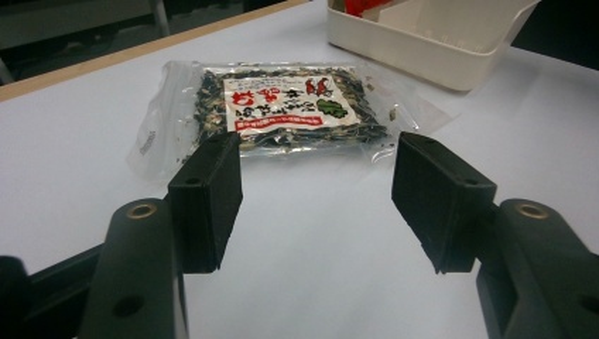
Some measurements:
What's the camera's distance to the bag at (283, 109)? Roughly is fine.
approx. 29 cm
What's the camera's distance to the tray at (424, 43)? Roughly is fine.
approx. 35 cm
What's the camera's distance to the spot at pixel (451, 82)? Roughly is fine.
approx. 36 cm
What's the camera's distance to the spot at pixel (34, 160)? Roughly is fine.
approx. 24 cm
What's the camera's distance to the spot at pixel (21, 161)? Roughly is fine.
approx. 24 cm
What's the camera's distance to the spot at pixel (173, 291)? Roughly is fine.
approx. 5 cm
